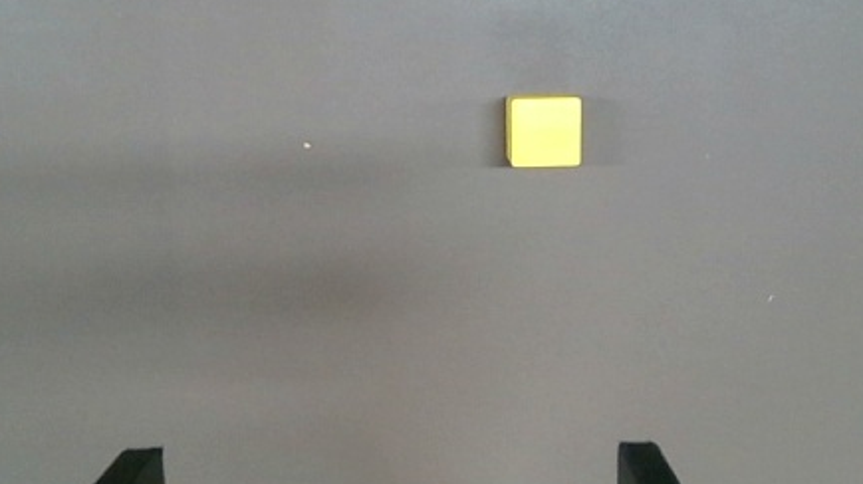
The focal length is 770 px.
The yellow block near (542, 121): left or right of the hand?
right
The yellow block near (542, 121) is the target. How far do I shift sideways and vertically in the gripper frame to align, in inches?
right: 3.4, up: 2.2
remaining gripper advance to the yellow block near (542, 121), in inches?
15.5
